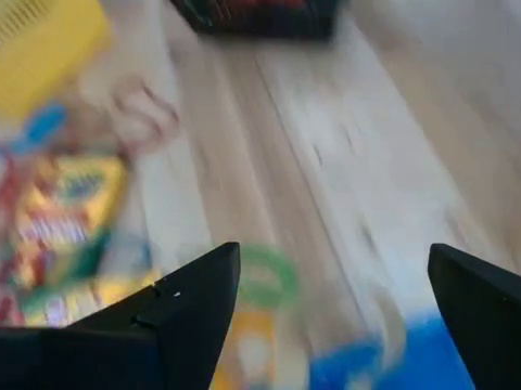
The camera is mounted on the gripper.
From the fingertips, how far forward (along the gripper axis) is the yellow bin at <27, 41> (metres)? 0.228 m.
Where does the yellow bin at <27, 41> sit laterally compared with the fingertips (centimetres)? 24.4 cm to the left.
